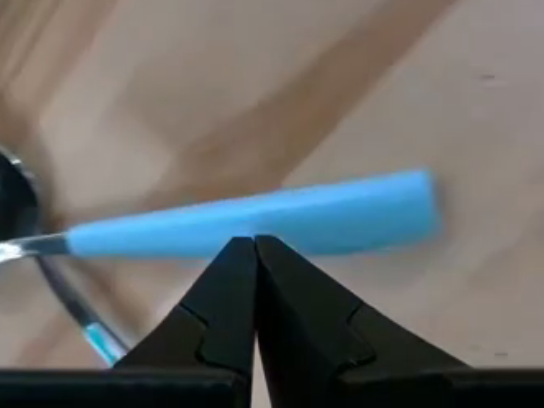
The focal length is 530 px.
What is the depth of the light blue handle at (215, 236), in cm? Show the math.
Real size ≈ 7.7 cm
Edges: (86, 256), (434, 203)
Size in pixels = √((434 - 86)² + (256 - 203)²) = 352 px
Depth = focal length × real size / size in pixels = 530 × 7.7 / 352 = 11.6 cm
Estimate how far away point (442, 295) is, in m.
0.111
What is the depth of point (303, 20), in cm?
10.6
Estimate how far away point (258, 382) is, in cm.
12.9
